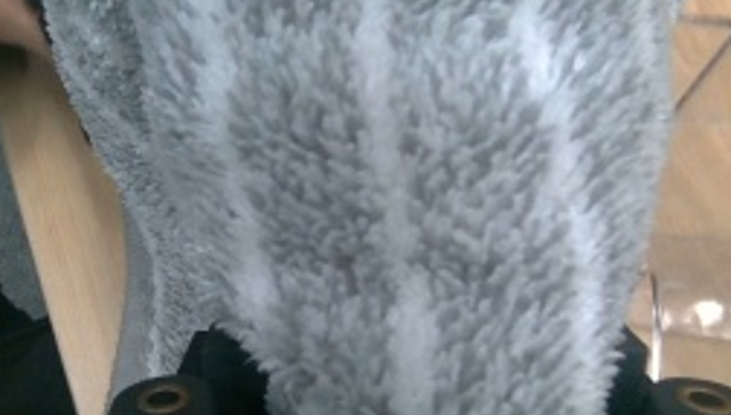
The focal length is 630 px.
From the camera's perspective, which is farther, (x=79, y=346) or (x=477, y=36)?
(x=79, y=346)

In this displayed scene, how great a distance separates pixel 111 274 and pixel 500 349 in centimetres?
23.6

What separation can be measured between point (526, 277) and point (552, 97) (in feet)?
0.06

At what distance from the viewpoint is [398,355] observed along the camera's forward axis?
0.07 meters

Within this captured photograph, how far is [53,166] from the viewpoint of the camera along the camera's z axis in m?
0.29

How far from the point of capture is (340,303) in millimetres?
71

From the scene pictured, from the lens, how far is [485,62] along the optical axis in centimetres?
6.6

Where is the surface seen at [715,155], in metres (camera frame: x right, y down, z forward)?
(0.153, -0.022, 0.285)

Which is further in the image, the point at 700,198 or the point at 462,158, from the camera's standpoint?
the point at 700,198

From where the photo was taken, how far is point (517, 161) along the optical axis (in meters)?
0.07

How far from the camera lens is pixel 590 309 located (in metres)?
0.07

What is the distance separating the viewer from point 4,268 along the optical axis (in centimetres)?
92.1

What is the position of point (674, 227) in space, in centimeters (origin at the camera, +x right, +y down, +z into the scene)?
(13.1, 0.9, 27.2)

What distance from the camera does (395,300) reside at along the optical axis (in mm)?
69

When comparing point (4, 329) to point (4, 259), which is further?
point (4, 259)

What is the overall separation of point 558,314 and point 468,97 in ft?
0.08

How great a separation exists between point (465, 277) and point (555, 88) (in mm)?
22
